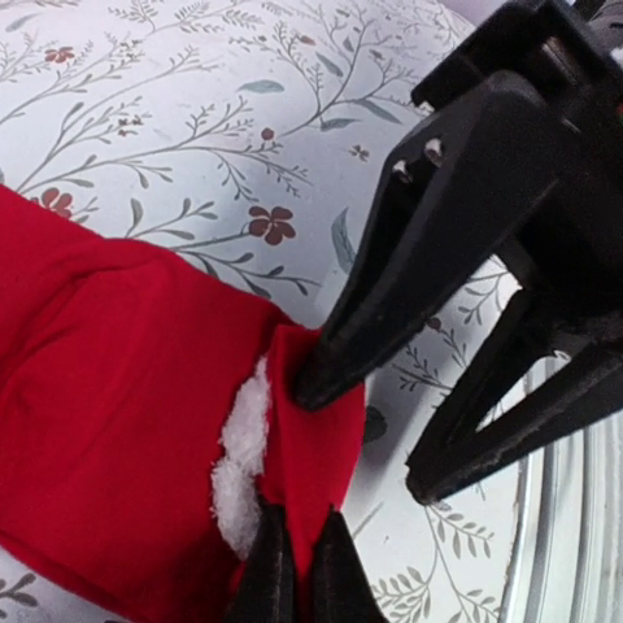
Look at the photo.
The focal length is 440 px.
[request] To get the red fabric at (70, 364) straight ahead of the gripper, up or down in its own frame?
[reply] Up.
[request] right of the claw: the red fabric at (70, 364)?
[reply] no
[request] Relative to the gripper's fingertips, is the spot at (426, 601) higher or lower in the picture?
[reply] Lower.
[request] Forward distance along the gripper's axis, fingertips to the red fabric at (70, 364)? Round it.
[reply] 2 centimeters forward.
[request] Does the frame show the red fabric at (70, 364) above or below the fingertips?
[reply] Above.
